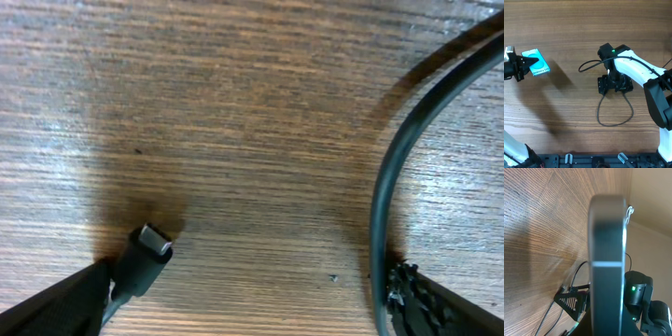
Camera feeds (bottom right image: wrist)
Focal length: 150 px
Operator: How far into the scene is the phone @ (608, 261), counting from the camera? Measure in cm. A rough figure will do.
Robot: About 5 cm
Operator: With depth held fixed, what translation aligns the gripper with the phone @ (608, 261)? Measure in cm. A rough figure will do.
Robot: Right by 0 cm, up by 5 cm
